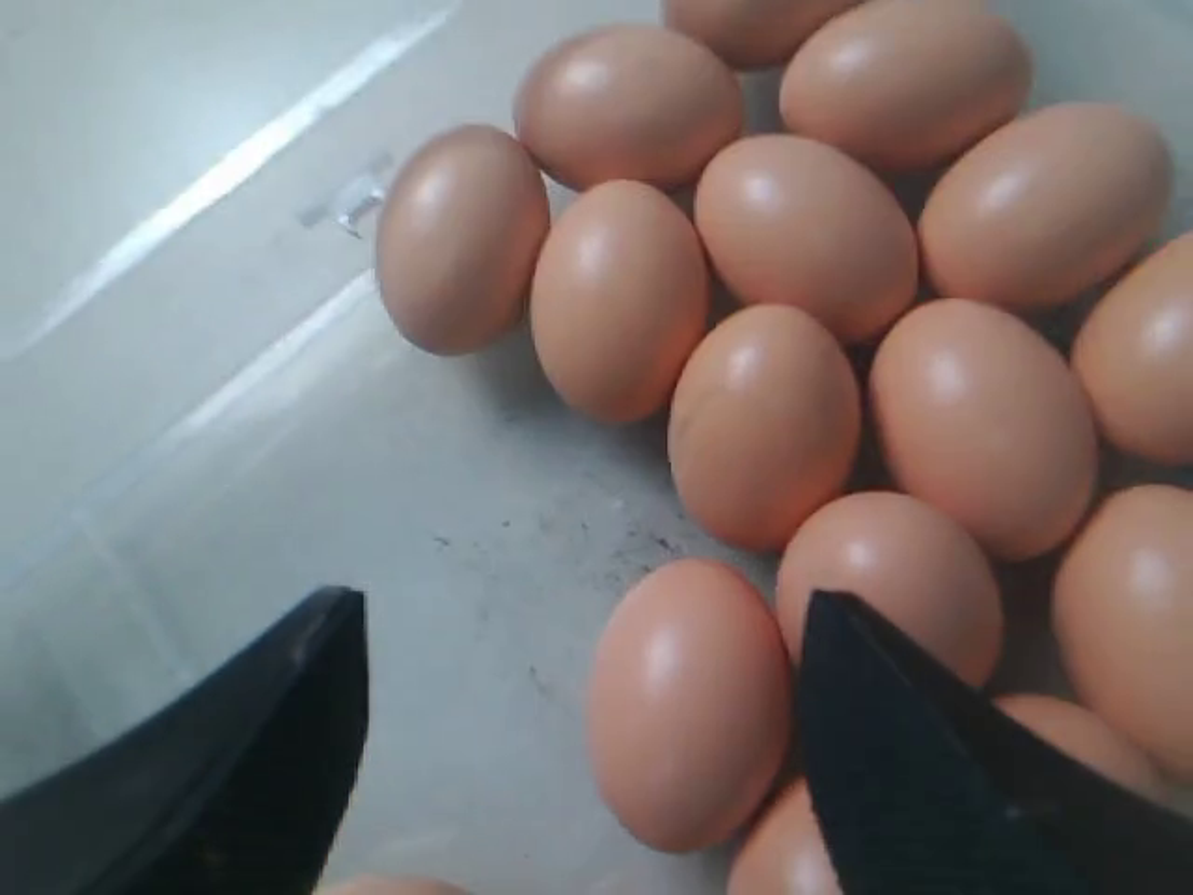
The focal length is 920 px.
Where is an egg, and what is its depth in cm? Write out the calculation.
Position in the image: (690, 685)
Edges: (689, 560), (689, 849)
Size in pixels = 849 − 560 = 289 px
Actual size ≈ 5.5 cm
Depth = focal length × actual size ÷ size in pixels = 920 × 5.5 ÷ 289 = 17.5 cm
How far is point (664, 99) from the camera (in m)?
0.21
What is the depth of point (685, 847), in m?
0.18
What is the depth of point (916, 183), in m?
0.22
